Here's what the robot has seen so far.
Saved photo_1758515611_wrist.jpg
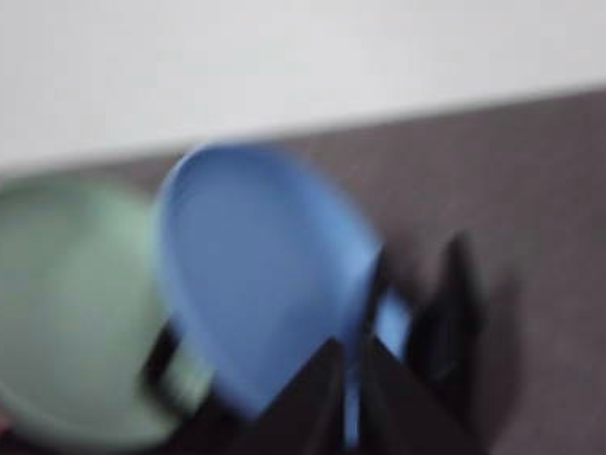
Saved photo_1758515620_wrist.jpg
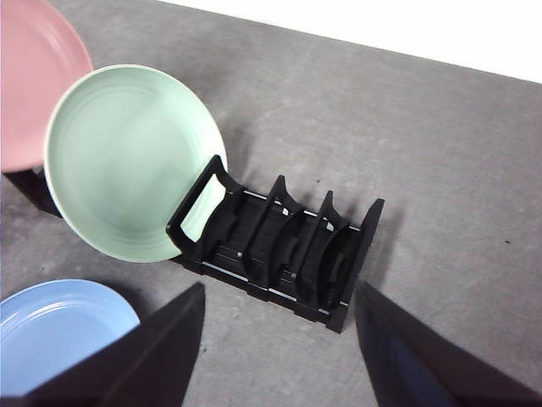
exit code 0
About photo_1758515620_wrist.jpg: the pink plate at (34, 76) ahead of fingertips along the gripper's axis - 328 mm
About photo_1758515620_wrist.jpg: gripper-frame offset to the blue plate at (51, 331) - left by 232 mm, down by 193 mm and forward by 214 mm
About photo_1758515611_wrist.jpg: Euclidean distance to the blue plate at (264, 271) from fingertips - 322 mm
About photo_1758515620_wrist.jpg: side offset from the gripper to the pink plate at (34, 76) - left by 262 mm
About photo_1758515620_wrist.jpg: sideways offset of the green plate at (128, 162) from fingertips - left by 158 mm
